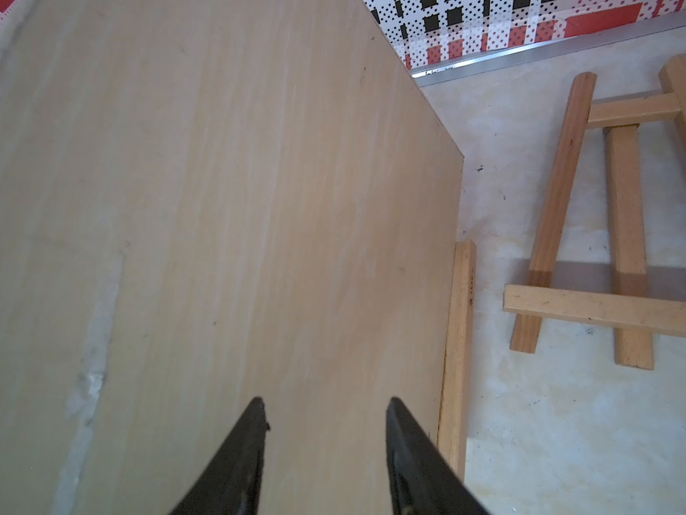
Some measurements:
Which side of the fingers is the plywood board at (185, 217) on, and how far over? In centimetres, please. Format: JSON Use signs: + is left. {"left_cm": 5.1}
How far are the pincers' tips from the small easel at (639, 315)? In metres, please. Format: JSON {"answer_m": 0.267}
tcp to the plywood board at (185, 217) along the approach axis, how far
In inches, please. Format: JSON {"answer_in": 1.5}
